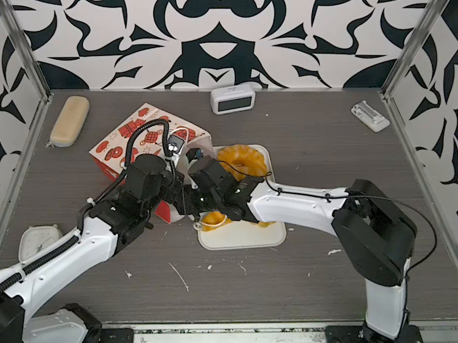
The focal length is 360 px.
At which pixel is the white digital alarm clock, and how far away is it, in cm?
(241, 98), 112.8 cm
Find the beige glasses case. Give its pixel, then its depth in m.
(71, 119), 1.108 m
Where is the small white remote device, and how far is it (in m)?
(373, 119), 1.135 m
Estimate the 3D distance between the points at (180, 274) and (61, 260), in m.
0.415
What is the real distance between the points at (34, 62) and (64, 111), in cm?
20.7
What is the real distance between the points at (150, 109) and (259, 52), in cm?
41.7
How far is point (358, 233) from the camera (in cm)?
48.8
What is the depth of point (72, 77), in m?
1.230
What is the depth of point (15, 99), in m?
1.089
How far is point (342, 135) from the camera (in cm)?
112.2
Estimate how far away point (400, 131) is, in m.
1.187
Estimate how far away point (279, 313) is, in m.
0.800
